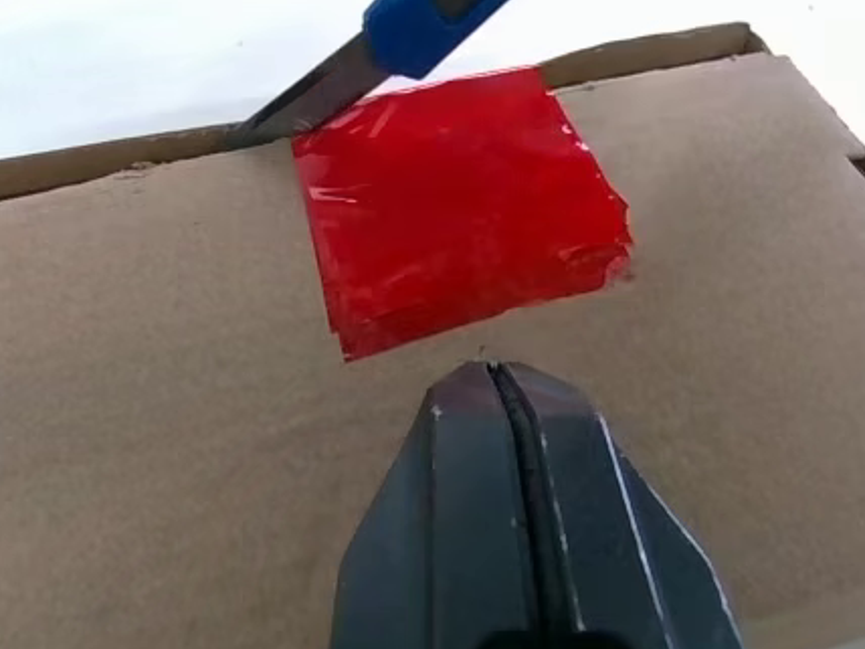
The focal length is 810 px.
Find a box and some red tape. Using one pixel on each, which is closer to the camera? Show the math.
Box: at (160, 451), depth ≈ 10.1 cm
Red tape: at (461, 207), depth ≈ 12.3 cm
Depths: 10.1 < 12.3
Closer to the camera: box
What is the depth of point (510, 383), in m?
0.09
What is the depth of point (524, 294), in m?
0.11
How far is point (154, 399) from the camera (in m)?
0.10
